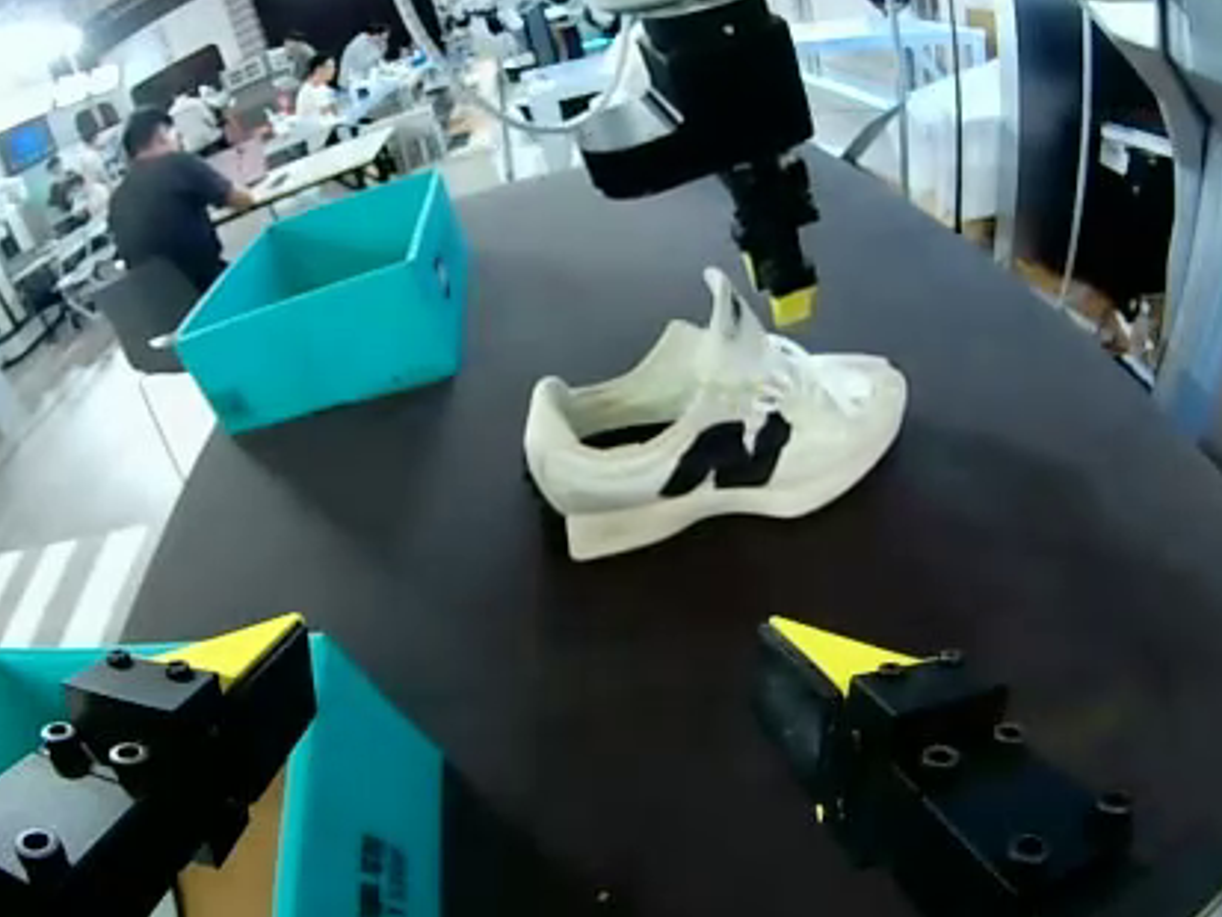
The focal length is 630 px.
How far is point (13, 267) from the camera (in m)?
4.371
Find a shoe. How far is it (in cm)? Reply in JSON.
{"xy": [732, 421], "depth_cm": 38.7}
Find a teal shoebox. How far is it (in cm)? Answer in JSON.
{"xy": [338, 309], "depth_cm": 60.7}
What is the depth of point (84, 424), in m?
2.791
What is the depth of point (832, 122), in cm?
348.8
